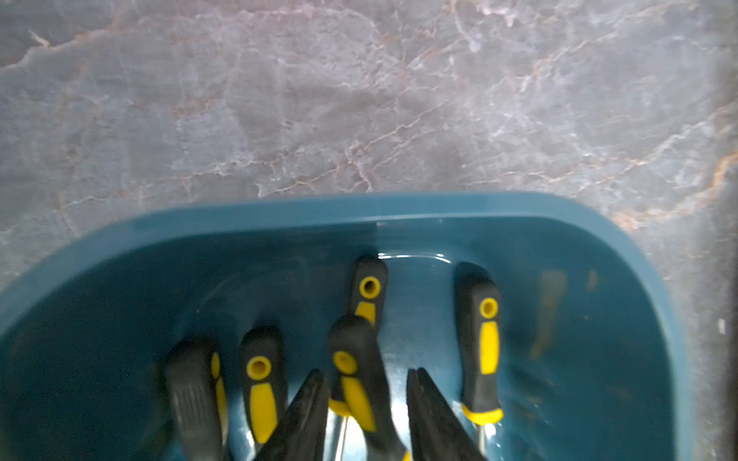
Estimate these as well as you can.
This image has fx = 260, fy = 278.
The teal storage box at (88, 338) appears at a camera distance of 2 inches.
With the gripper as reference, the teal storage box sits to the left.
